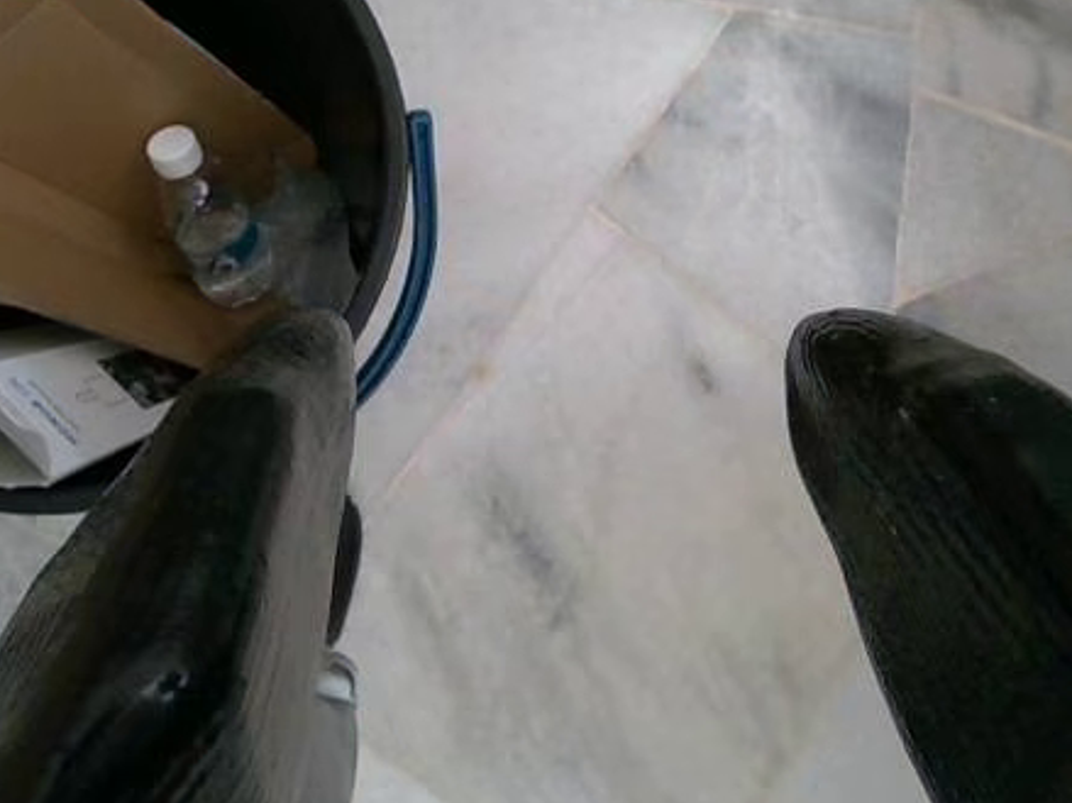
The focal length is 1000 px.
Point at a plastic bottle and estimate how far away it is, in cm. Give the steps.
Location: (213, 225)
Edges: (164, 130), (252, 299)
Size in the image = √((252 - 164)² + (299 - 130)²) = 191 px
Actual size ≈ 11.3 cm
Depth = focal length × actual size / size in the image = 1000 × 11.3 / 191 = 59.2 cm
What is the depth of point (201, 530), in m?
0.06
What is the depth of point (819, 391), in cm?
9.2
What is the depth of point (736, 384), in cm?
72.8
